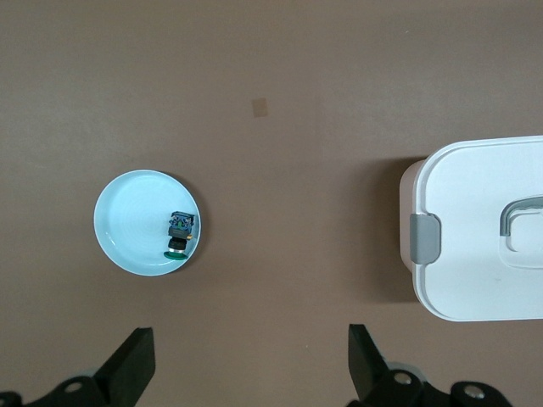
Q1. Which edge of the green-capped switch, left or right as the camera sees it, should a person grab to hold it at the end farthest from the gripper?
A1. Left.

Q2. Would the left arm have the shorter reach to the green-capped switch, if arms stood at the photo's left and right edges?
A2. Yes.

